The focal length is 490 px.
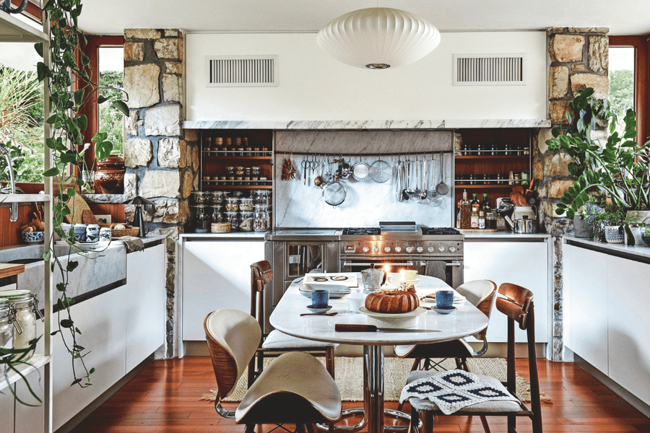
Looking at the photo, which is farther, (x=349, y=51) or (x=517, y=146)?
(x=517, y=146)

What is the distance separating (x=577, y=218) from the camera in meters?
3.89

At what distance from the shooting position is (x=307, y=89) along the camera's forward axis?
14.0ft

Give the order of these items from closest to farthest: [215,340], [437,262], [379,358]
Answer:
[215,340], [379,358], [437,262]

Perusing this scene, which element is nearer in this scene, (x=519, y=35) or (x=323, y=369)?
(x=323, y=369)

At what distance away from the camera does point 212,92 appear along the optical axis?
4.27 metres

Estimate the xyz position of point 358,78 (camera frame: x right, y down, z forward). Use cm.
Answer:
(29, -120, 426)

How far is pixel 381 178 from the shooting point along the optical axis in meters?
4.62

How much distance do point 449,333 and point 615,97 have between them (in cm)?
373

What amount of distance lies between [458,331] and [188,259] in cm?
283

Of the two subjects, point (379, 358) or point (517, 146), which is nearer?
point (379, 358)

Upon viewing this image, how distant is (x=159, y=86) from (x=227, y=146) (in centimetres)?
78

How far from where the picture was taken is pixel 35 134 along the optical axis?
3.29 meters

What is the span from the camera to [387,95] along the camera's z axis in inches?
168

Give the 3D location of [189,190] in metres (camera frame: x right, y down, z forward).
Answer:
(-1.20, -0.23, 4.36)

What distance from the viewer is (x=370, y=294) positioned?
2.02 m

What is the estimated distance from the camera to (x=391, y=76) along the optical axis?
4.24 m

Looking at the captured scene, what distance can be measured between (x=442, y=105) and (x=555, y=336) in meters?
2.14

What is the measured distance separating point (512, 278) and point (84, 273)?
315cm

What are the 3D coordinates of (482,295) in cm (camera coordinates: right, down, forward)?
(86, 43, 269)

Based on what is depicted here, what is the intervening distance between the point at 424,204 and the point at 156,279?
8.04 ft

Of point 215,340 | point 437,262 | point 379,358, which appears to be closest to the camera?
point 215,340

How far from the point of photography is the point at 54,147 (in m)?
1.47
